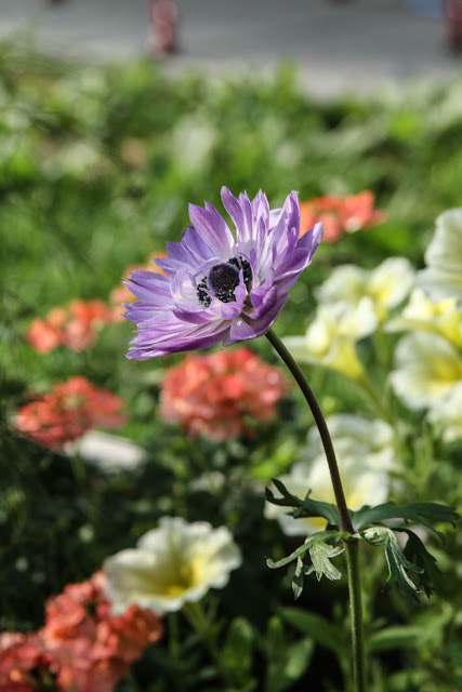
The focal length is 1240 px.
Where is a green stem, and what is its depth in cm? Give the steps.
Location: (320, 427)
Endpoints: (271, 330), (353, 531)
Size in pixels = √((353 − 271)² + (531 − 330)²) = 217 px
Actual size ≈ 7.1 cm
Distance = focal length × actual size ÷ size in pixels = 1240 × 7.1 ÷ 217 = 40.6 cm
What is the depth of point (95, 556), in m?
0.689
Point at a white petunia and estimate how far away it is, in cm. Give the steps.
Location: (171, 566)
Endpoints: (105, 589), (235, 544)
Size in pixels = √((235 − 105)² + (589 − 544)²) = 138 px
Actual size ≈ 6.5 cm
Distance = focal length × actual size ÷ size in pixels = 1240 × 6.5 ÷ 138 = 58.4 cm
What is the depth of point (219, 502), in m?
0.738
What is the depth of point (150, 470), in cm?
76.4
